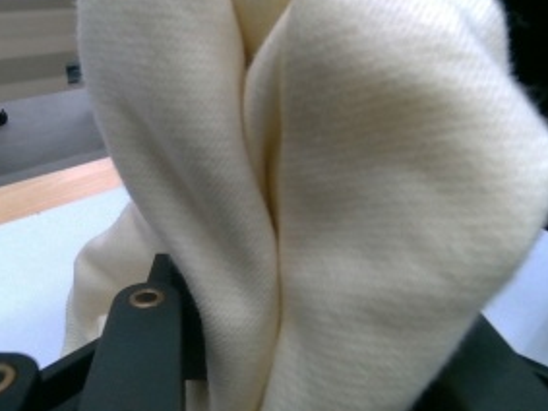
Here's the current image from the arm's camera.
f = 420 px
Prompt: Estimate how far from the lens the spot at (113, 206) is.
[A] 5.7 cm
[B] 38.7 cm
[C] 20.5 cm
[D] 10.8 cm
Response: B

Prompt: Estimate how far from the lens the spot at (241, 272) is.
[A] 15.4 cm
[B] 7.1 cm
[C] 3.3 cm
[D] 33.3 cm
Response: B

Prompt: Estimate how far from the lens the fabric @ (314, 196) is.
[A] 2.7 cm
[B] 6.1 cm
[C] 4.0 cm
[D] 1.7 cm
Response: B

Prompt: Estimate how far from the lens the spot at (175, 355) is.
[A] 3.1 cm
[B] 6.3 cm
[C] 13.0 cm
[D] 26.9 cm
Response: B

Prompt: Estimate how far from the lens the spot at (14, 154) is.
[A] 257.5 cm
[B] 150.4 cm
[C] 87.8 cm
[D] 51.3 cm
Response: B

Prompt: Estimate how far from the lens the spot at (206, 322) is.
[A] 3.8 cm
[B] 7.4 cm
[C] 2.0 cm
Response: B

